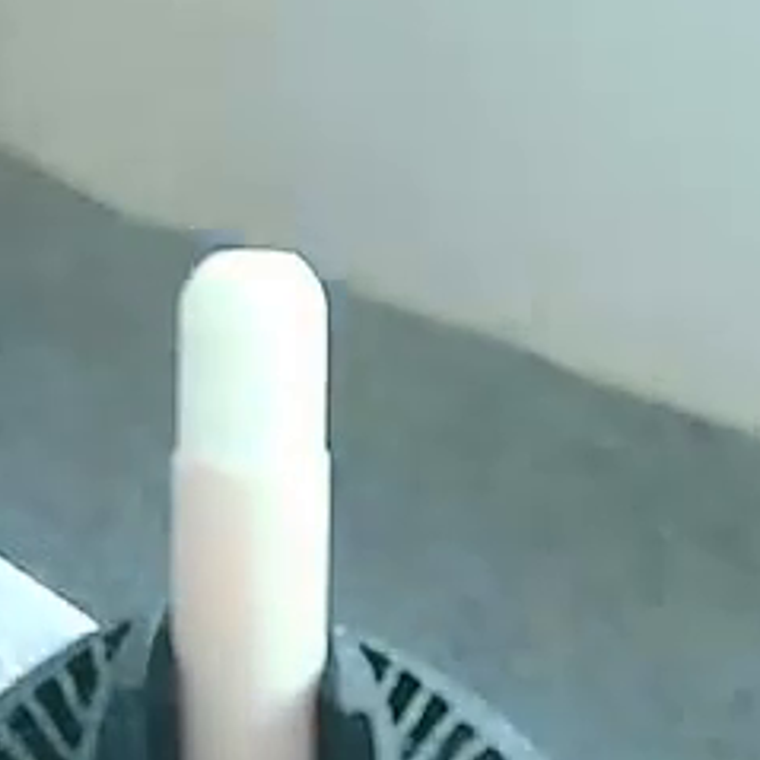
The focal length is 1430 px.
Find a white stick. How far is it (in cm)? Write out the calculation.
Pixel: (249, 580)
Edge pixels: (182, 697), (313, 697)
Size in pixels = 313 - 182 = 131 px
Actual size ≈ 1.1 cm
Depth = focal length · actual size / size in pixels = 1430 · 1.1 / 131 = 12.0 cm
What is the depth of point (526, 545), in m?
0.480
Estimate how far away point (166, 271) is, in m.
0.657
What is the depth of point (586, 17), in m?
0.501
